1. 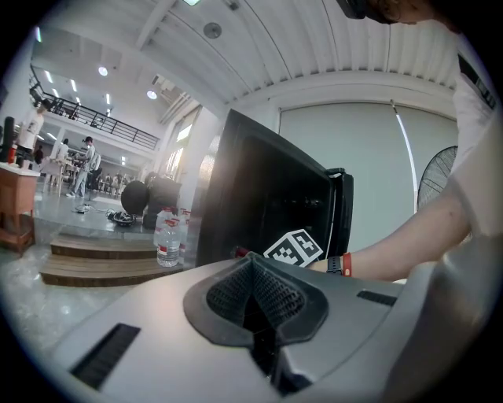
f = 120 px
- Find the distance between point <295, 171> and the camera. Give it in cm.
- approx. 32 cm
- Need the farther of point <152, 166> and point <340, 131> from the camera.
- point <152, 166>
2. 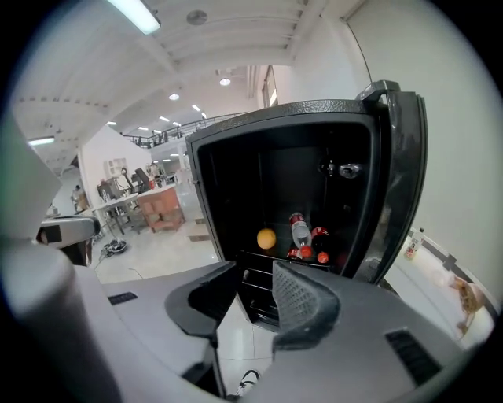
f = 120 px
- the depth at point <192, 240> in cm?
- approx. 182 cm
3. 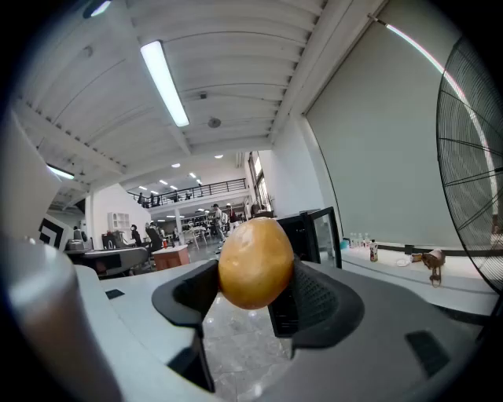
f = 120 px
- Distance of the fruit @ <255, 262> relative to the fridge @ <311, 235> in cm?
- approx. 71 cm
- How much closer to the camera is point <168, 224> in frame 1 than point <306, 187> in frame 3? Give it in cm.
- 73 cm
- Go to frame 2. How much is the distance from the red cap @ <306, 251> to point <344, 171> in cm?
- approx. 25 cm
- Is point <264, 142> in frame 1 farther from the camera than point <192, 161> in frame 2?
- no
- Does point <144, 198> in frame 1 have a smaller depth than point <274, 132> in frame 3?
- yes
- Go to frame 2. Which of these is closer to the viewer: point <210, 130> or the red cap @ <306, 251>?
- point <210, 130>
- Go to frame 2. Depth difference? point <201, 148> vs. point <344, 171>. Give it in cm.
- approx. 7 cm
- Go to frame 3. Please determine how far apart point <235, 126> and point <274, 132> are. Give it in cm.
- approx. 91 cm
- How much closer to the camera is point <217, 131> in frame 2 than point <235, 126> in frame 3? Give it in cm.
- 216 cm
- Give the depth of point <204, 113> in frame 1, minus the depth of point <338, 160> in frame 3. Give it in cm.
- 145 cm
